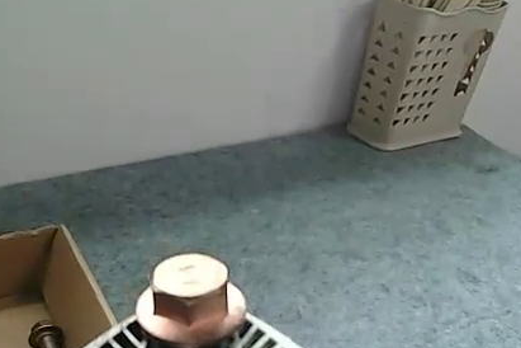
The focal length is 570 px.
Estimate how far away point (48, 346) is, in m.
0.344
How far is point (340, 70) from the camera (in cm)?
64.9
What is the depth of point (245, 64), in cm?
57.4
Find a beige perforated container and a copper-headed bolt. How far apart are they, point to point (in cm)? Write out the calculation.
Beige perforated container: pixel (426, 53), depth ≈ 59.9 cm
Copper-headed bolt: pixel (192, 307), depth ≈ 11.3 cm
Gap in the image plane ≈ 30.4 cm
Depth gap = 59.9 − 11.3 = 48.6 cm
Total distance = √(gap in the image plane² + depth gap²) = √(30.4² + 48.6²) = 57.3 cm
